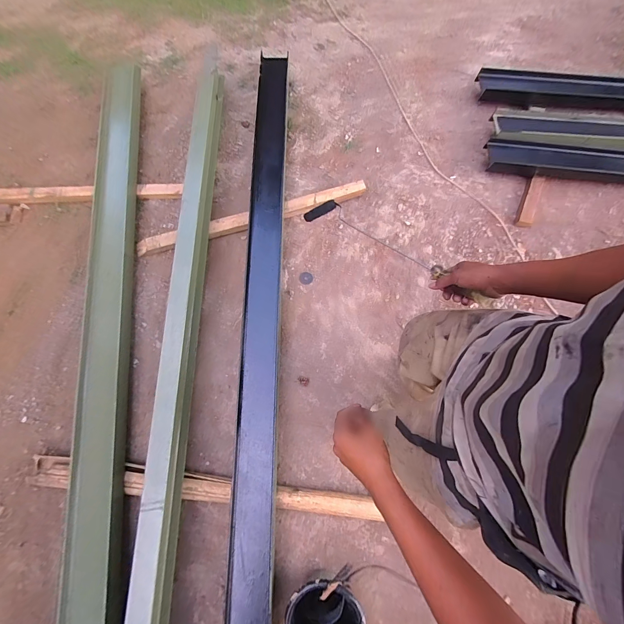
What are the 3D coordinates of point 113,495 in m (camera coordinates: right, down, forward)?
(-0.720, 0.669, 1.089)

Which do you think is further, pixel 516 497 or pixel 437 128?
pixel 437 128

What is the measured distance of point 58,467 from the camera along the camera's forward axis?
3.768ft

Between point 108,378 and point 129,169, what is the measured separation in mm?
978

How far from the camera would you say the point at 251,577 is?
3.255 ft

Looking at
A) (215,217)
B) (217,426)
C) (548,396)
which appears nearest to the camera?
(548,396)

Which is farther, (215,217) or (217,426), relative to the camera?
(215,217)

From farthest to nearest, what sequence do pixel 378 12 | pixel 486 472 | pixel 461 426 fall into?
pixel 378 12, pixel 461 426, pixel 486 472

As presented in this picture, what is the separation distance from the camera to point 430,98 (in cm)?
170.8

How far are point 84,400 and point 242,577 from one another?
2.763 ft

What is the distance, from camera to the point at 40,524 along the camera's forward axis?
1.128 meters

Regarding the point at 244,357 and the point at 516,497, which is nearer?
the point at 516,497

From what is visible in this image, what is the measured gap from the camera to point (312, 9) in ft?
6.203

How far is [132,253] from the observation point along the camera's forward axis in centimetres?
138.4

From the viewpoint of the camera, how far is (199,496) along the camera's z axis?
3.616 feet

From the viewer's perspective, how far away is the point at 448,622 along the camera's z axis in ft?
1.003

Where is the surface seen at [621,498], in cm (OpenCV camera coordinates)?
(17.6, 10.6, 17.0)

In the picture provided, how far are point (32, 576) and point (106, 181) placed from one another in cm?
163.2

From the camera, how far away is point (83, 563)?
100.4 cm

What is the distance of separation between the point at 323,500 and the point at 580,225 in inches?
72.31

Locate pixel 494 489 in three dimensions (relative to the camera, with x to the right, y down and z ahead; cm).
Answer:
(21.7, 21.1, 35.6)

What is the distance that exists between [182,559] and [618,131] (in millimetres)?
2914

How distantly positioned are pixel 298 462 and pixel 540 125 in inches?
81.31
